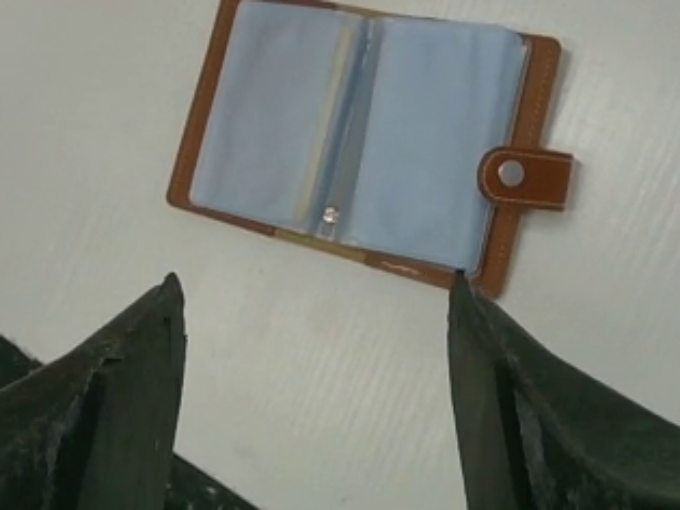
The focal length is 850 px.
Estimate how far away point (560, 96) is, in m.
0.329
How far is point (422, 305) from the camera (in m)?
0.342
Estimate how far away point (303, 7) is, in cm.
37.1
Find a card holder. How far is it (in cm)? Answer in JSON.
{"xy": [346, 130], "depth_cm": 35.0}
